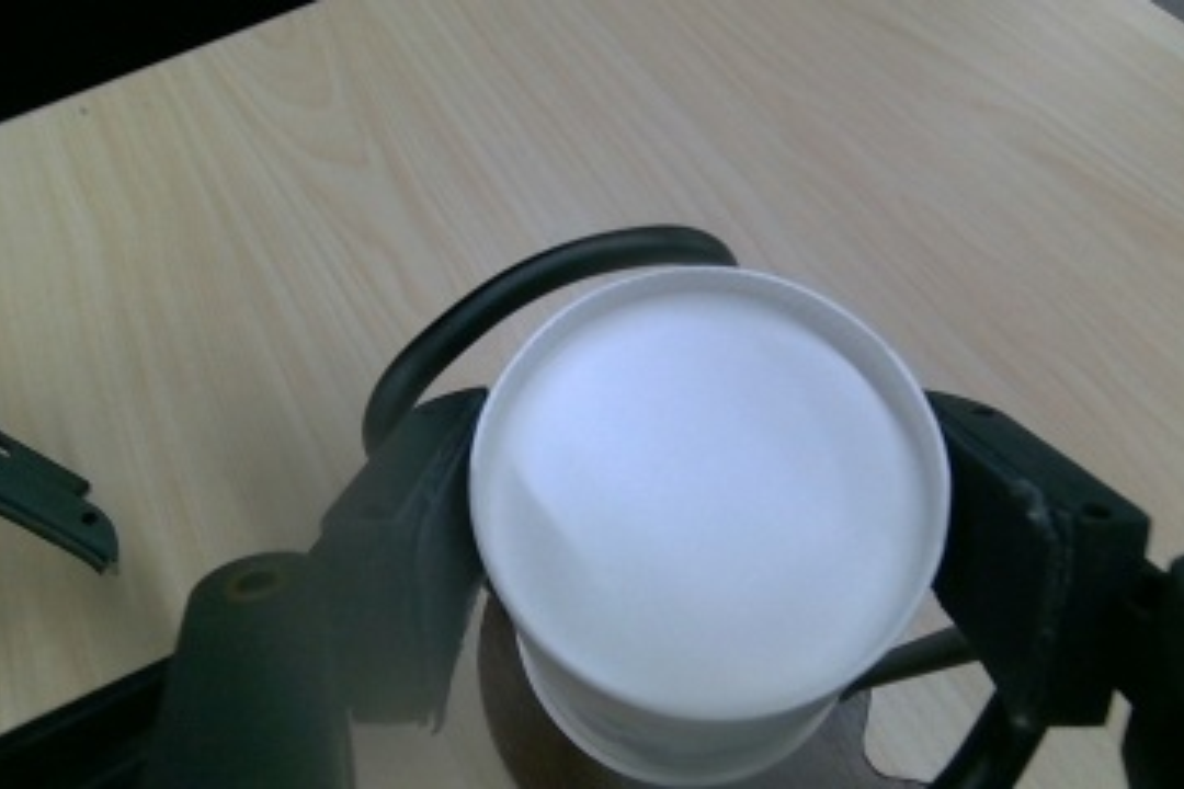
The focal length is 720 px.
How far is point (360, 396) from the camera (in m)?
0.247
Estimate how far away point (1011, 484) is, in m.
0.075
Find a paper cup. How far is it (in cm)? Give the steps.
Pixel: (708, 471)
Endpoints: (528, 342), (858, 672)
Apparent span = sqrt((858 - 528)**2 + (672 - 342)**2) = 467 px
Physical span ~ 5.1 cm
Depth = focal length * physical span / apparent span = 720 * 5.1 / 467 = 7.9 cm
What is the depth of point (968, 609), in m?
0.082
